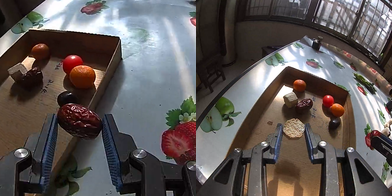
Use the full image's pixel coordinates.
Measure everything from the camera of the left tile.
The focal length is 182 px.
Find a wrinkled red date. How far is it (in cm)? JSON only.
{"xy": [79, 124], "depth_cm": 11.1}
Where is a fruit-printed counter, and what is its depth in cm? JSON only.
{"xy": [154, 59], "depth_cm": 26.2}
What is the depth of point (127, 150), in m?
0.080
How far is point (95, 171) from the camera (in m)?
0.176
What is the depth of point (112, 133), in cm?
9.3
